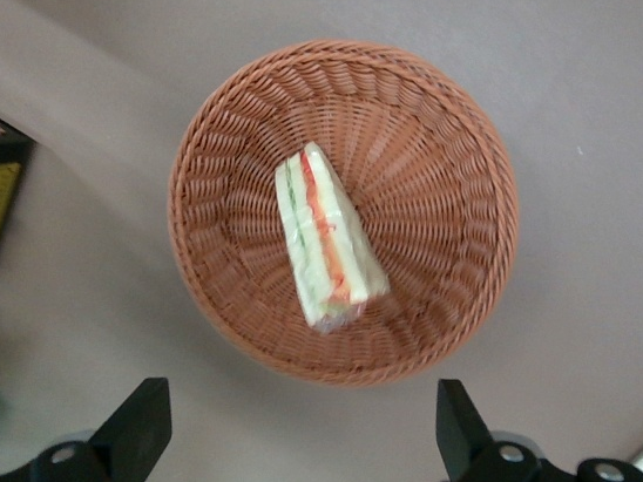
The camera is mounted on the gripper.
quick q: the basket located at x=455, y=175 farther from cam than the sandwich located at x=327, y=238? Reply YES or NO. YES
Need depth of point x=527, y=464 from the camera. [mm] Estimated at 97mm.
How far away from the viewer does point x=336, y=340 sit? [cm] Close to 43.7cm.
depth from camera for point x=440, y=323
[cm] Estimated at 39.4cm.
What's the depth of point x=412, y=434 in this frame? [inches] Point x=412, y=434 sits about 18.8in away.
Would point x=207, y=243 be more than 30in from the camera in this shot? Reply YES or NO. NO
